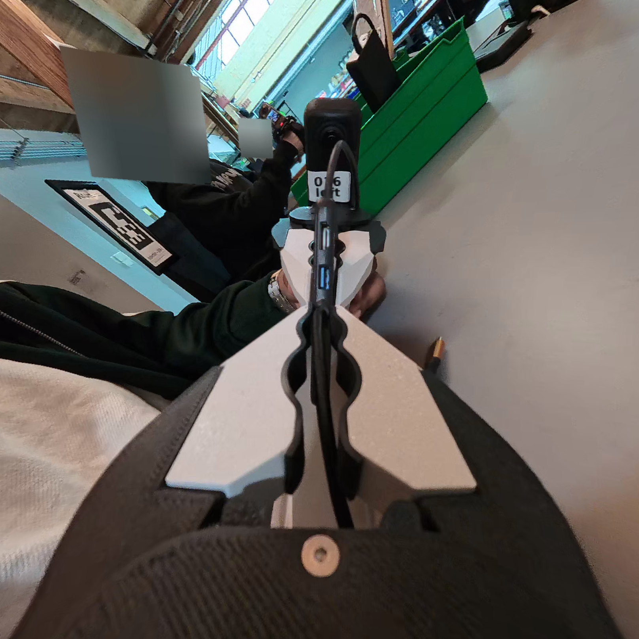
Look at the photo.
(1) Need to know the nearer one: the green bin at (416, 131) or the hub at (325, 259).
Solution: The hub is closer.
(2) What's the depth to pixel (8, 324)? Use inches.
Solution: 12.1 inches.
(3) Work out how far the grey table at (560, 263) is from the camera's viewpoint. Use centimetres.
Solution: Roughly 19.4 centimetres.
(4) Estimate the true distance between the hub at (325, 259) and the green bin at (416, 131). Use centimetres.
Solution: Roughly 38.1 centimetres in a straight line.
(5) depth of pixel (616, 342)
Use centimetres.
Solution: Looks like 14.3 centimetres.
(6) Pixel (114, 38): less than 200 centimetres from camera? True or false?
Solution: false
